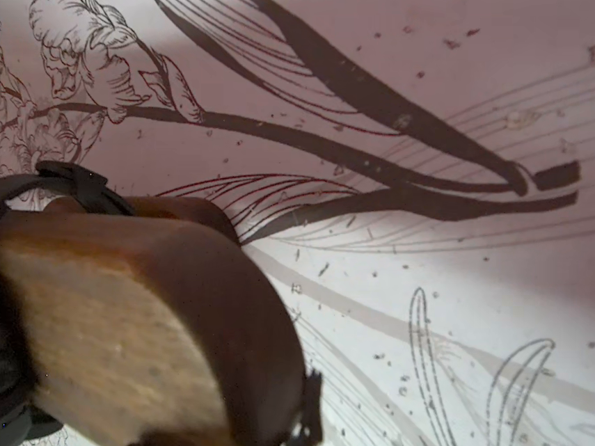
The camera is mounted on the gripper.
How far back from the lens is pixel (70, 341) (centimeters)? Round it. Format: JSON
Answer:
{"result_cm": 10}
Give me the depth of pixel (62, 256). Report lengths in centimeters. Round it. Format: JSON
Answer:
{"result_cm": 9}
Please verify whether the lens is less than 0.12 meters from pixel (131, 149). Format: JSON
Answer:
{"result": false}
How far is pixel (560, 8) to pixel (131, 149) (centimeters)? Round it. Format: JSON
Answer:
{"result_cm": 16}
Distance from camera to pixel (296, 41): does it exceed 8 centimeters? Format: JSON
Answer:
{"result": true}
